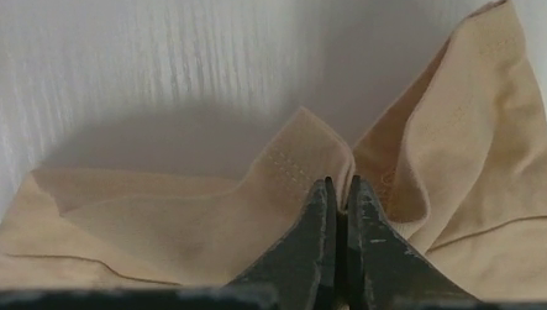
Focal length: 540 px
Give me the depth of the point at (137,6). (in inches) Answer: Estimated at 7.8 in.
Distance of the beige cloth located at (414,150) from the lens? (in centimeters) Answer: About 17.7 cm.
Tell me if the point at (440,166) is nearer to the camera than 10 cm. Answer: Nope.
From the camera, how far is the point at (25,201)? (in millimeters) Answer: Roughly 220 mm from the viewpoint.
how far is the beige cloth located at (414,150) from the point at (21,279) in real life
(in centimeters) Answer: approx 16.5 cm
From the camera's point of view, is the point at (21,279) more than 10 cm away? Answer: Yep.
